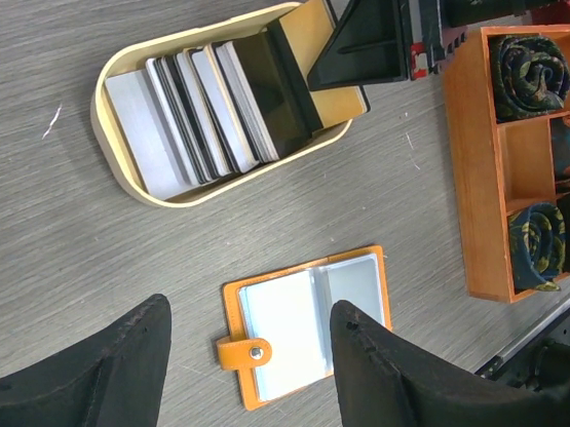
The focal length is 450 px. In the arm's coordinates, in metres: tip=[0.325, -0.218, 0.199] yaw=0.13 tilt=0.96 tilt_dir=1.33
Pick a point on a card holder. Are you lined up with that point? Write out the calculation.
Card holder: at (244, 353)
Spot straight below the gripper: (131, 274)
Gap right in the picture ≈ 0.079 m
Gap up in the picture ≈ -0.060 m
Picture right, in the arm's axes = (cos(yaw), sin(yaw)) = (cos(0.13), sin(0.13)) = (0.992, 0.130)
Picture up, in the arm's axes = (-sin(yaw), cos(yaw)) = (-0.130, 0.992)
Move = gap right · picture right + gap up · picture up = 0.079 · (0.992, 0.130) + (-0.060) · (-0.130, 0.992) = (0.086, -0.049) m
Target = tip + move = (0.325, -0.218) + (0.086, -0.049) = (0.411, -0.267) m
Length of the move = √(0.086² + (-0.049)²) = 0.099 m
Lined up (within 0.02 m)? 0.099 ≥ 0.02, so no
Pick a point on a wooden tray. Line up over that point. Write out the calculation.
Wooden tray: at (514, 173)
Spot straight below the gripper: (131, 274)
Gap right in the picture ≈ 0.404 m
Gap up in the picture ≈ 0.100 m
Picture right, in the arm's axes = (cos(yaw), sin(yaw)) = (cos(0.13), sin(0.13)) = (0.992, 0.130)
Picture up, in the arm's axes = (-sin(yaw), cos(yaw)) = (-0.130, 0.992)
Move = gap right · picture right + gap up · picture up = 0.404 · (0.992, 0.130) + 0.100 · (-0.130, 0.992) = (0.388, 0.152) m
Target = tip + move = (0.325, -0.218) + (0.388, 0.152) = (0.713, -0.066) m
Length of the move = √(0.388² + 0.152²) = 0.417 m
Lined up before the move (within 0.02 m)? 0.417 ≥ 0.02, so no
